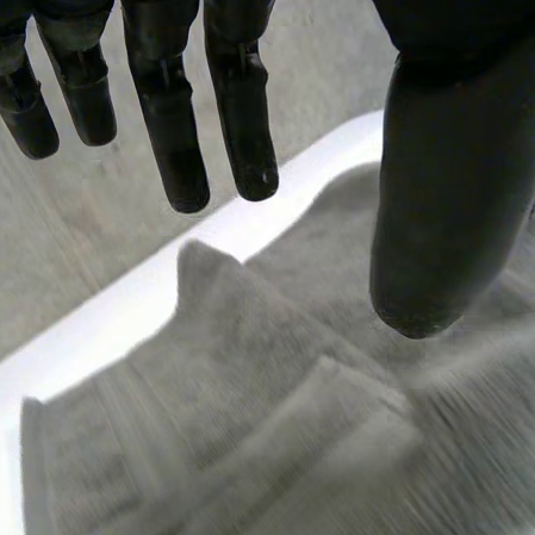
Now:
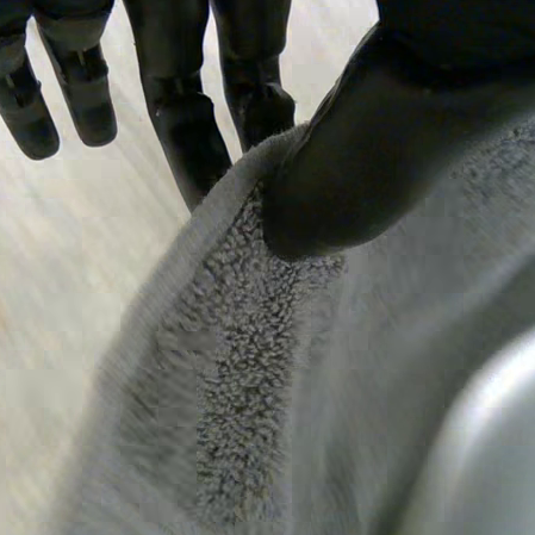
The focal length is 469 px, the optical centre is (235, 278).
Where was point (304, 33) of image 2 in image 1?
out of view
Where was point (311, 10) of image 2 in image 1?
out of view
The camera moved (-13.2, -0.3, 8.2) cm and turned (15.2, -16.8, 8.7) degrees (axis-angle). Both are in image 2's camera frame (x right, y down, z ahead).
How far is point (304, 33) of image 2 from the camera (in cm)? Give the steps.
Match in image 1: out of view, so can't triangulate
Depth ≈ 75.8 cm
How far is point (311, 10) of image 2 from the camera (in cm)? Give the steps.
Match in image 1: out of view, so can't triangulate
Depth ≈ 77.4 cm
